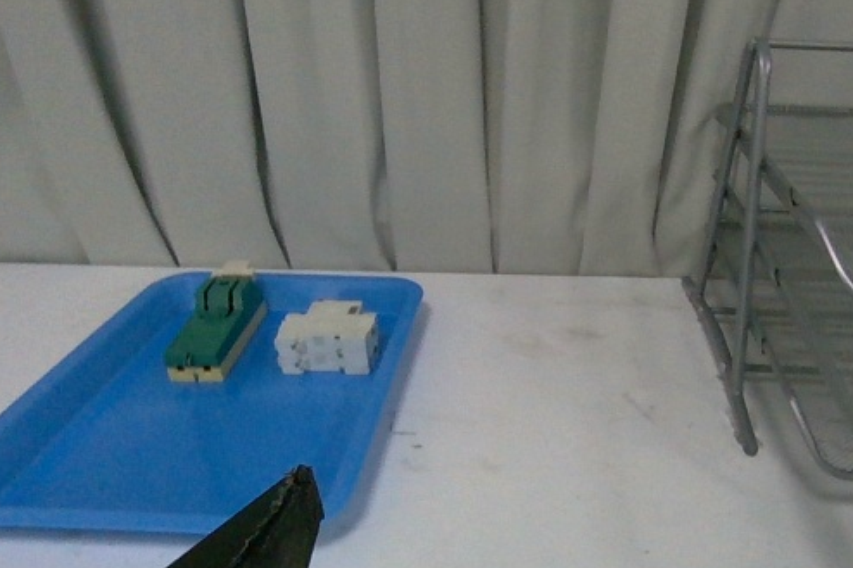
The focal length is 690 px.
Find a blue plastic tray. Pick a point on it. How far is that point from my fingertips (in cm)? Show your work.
Where the fingertips would meet: pixel (584, 479), depth: about 10.2 cm
Blue plastic tray: pixel (107, 446), depth: about 50.0 cm
Forward = object depth - fingertip depth = 50.0 - 10.2 = 39.8 cm
Right of the fingertips: about -31.4 cm
Down from the fingertips: about 6.0 cm
Distance = sqrt(forward^2 + right^2 + down^2) = sqrt(39.8^2 + (-31.4)^2 + 6.0^2) = 51.0 cm
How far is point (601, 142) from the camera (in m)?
0.647
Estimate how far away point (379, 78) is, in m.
0.629
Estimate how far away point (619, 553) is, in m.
0.426
